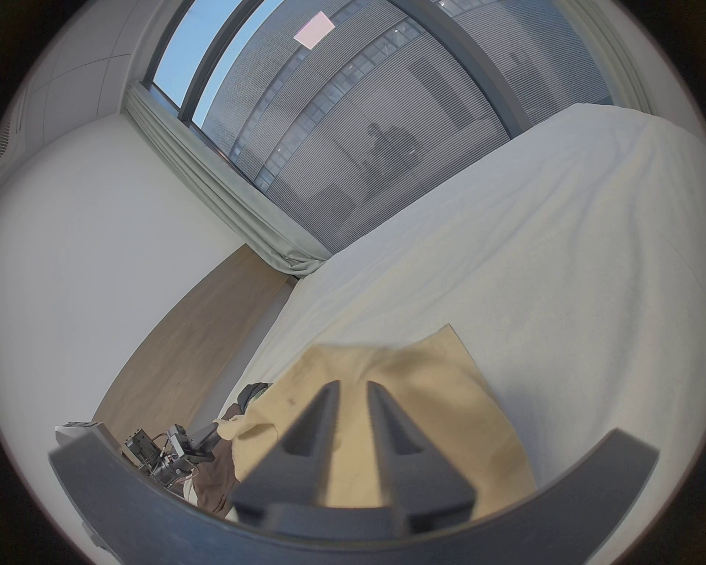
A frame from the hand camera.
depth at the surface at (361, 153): 0.895 m.
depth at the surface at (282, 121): 0.846 m.
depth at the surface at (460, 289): 0.288 m.
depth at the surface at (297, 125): 0.852 m.
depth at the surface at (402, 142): 0.816 m.
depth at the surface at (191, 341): 0.744 m.
